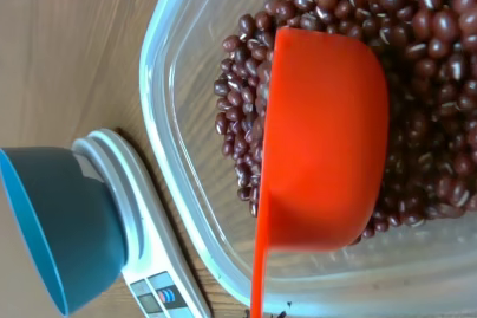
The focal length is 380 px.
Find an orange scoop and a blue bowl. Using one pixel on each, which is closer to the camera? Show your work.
Orange scoop: pixel (327, 111), depth ≈ 9.3 cm
Blue bowl: pixel (60, 198), depth ≈ 30.5 cm
Depths: 9.3 < 30.5
Answer: orange scoop
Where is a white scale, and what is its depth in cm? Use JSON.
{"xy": [157, 274], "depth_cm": 37.1}
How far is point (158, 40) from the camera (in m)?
0.136
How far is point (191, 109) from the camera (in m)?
0.277
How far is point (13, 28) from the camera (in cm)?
52.1
